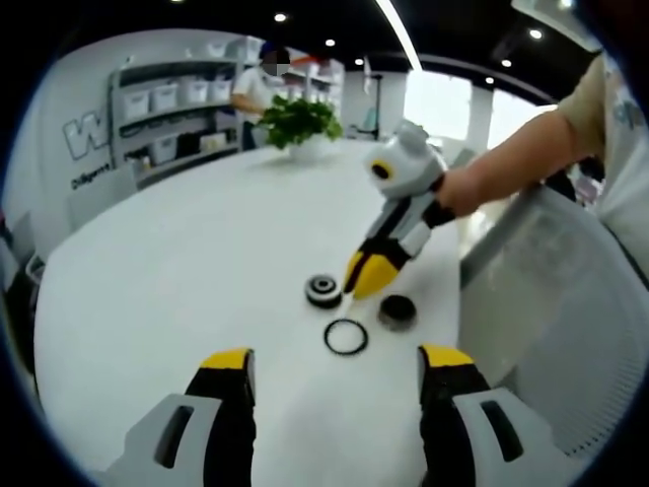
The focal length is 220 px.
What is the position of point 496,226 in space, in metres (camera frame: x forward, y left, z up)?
(0.266, -0.260, 0.036)

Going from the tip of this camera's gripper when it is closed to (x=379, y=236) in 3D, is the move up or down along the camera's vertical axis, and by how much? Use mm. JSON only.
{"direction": "up", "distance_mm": 73}

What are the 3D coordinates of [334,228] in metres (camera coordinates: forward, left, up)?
(0.394, -0.005, 0.038)

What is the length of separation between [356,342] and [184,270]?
0.905ft

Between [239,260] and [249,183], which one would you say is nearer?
[239,260]

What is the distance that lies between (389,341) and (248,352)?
15.5 centimetres

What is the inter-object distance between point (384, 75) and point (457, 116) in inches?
80.16

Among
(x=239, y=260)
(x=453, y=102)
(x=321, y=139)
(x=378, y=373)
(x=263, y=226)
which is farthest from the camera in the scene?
(x=453, y=102)

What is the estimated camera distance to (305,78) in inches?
106.15

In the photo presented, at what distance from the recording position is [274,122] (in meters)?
0.731

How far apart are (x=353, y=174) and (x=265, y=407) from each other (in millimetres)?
713

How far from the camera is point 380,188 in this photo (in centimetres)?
24.7

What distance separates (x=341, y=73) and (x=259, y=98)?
3.762 meters

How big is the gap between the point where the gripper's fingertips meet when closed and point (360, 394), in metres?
0.085

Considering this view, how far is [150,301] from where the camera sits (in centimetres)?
22.1

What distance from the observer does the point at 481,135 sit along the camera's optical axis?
3.691 m

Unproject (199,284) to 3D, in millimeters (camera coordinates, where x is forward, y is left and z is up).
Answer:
(260, 186, -50)

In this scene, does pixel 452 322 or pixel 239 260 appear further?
pixel 239 260

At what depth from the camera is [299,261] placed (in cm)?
31.2

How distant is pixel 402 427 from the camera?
12.8 centimetres

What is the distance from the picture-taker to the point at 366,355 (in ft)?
0.631

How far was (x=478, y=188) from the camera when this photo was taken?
219mm

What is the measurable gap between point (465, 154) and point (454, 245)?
88.7cm

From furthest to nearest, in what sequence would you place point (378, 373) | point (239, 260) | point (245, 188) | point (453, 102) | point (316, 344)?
point (453, 102) > point (245, 188) > point (239, 260) > point (316, 344) > point (378, 373)

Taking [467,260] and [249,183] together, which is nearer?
[467,260]

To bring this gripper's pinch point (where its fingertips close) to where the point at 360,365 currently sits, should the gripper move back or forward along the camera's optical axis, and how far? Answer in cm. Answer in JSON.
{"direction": "forward", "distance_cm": 6.7}

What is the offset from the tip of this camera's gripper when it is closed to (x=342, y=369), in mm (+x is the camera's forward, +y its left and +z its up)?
(64, -7, -54)
